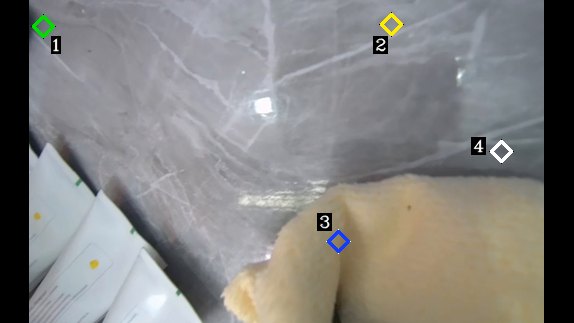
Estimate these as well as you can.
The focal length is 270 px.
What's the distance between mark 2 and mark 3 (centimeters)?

6.4 centimeters.

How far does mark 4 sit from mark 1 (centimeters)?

21.7 centimeters.

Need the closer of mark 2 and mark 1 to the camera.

Mark 2.

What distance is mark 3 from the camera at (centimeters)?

7.8 centimeters.

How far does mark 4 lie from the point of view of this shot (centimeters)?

7.1 centimeters.

